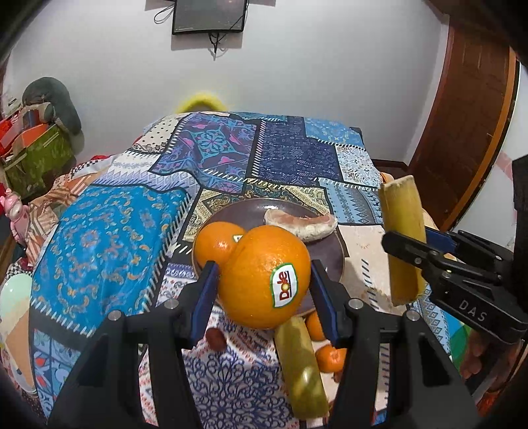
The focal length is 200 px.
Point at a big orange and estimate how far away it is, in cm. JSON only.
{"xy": [264, 279], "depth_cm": 9.0}
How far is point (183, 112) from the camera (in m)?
1.070
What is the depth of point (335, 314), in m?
0.070
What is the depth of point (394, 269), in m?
0.140
